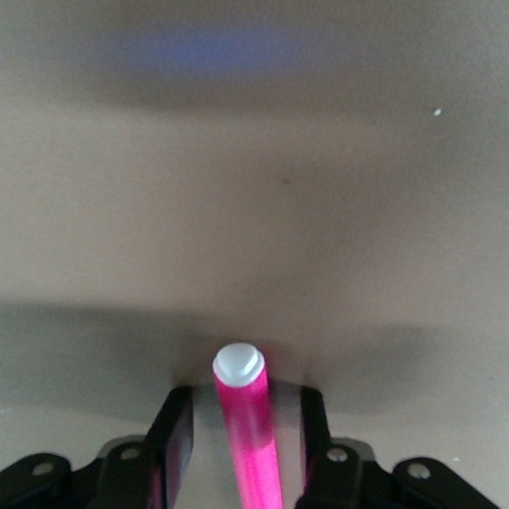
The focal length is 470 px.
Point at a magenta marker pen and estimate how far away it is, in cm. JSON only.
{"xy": [240, 363], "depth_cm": 13.7}
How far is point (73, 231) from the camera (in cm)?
12.3
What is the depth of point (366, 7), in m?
0.096
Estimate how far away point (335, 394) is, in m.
0.157
